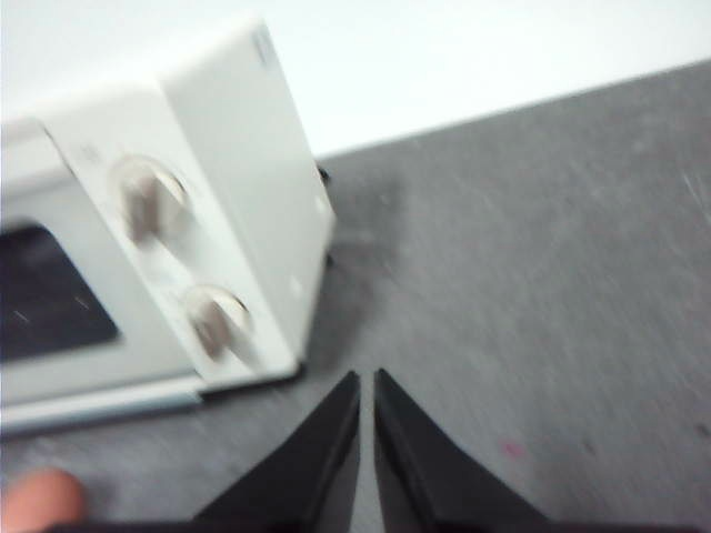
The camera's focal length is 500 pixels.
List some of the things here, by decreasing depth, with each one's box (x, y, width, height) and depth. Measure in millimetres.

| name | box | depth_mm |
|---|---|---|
| orange round object | [1, 469, 83, 64] | 268 |
| white toaster oven | [0, 17, 334, 414] | 247 |

